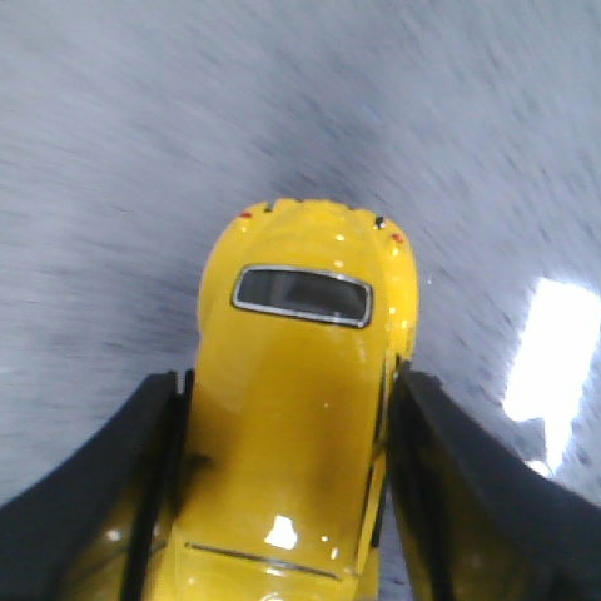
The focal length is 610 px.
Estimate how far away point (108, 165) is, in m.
0.216
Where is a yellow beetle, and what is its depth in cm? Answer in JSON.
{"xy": [307, 301], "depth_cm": 11.3}
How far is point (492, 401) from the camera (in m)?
0.186
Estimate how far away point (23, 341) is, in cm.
21.7
